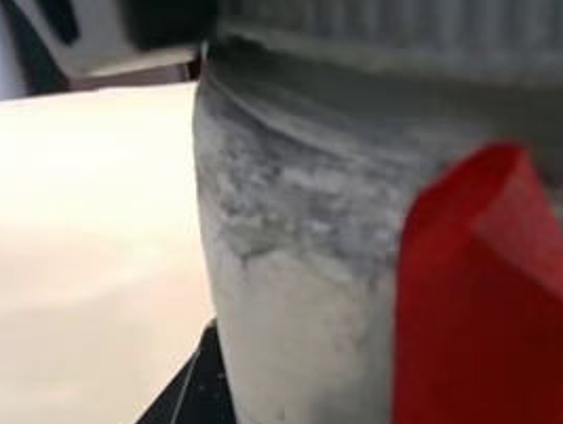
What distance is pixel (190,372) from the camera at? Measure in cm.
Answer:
Around 7.5cm.
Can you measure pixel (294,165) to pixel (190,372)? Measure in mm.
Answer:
Roughly 25mm.
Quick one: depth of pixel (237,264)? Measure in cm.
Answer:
5.9cm or so.
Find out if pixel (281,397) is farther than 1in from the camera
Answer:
Yes
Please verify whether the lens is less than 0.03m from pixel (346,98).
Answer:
No
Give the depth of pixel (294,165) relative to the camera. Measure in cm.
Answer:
Roughly 5.9cm.
